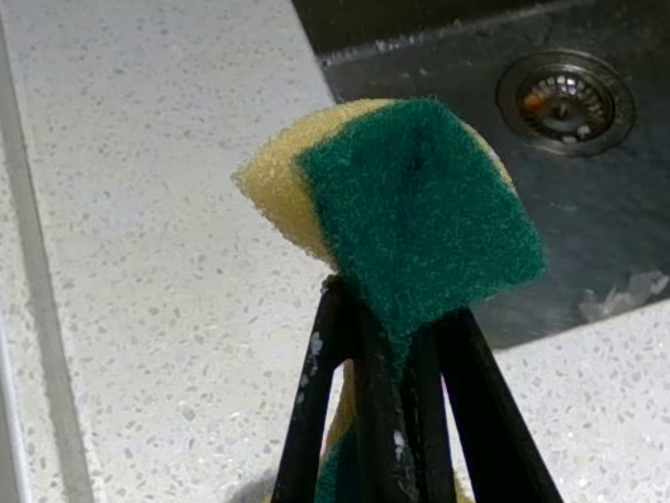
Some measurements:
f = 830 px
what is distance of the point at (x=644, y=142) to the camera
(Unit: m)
roughly 0.707 meters
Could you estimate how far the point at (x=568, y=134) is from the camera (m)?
roughly 0.711 meters
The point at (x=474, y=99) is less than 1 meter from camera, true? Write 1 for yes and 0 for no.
1
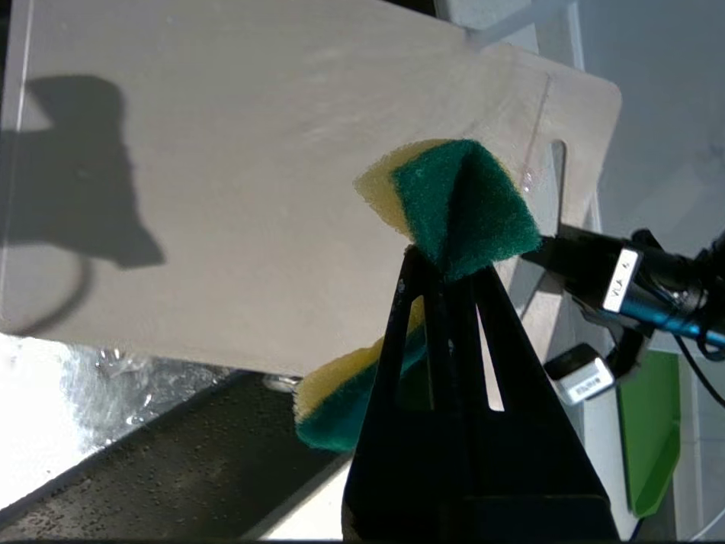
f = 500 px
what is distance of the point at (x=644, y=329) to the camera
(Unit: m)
roughly 0.362 meters
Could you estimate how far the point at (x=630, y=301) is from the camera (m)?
roughly 0.347 meters
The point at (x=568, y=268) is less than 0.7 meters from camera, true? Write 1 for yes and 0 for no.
1
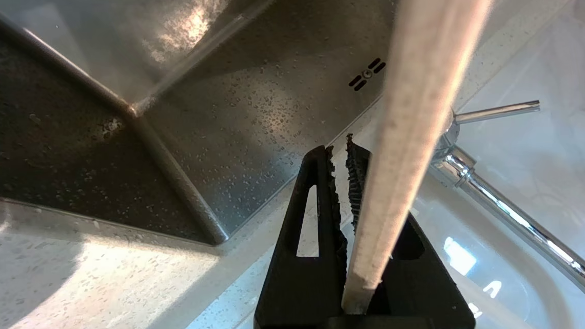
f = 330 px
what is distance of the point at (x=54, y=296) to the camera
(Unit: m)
roughly 0.188 meters
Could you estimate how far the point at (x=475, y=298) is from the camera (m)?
roughly 0.376 meters
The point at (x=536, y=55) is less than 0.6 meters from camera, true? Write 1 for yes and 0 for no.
1
